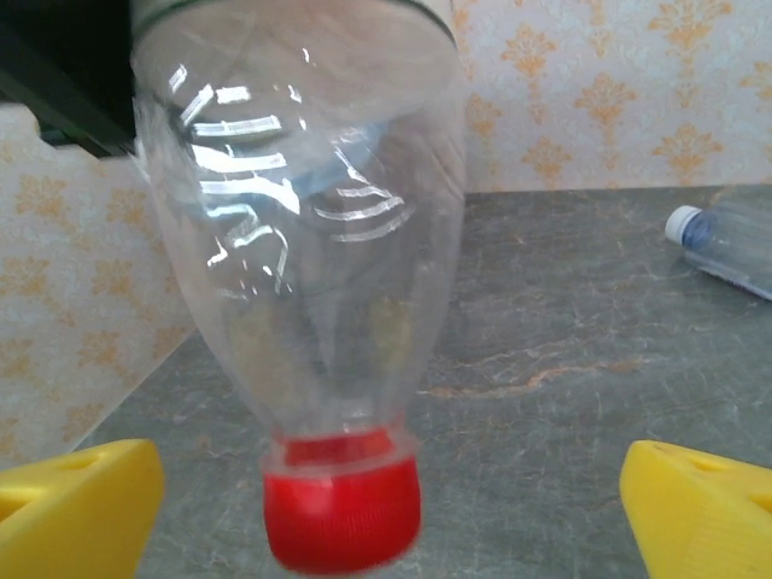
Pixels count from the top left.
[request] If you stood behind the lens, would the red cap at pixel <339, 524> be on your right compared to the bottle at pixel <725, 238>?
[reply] no
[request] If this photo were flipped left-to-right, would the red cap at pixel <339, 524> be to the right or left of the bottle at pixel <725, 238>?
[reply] right
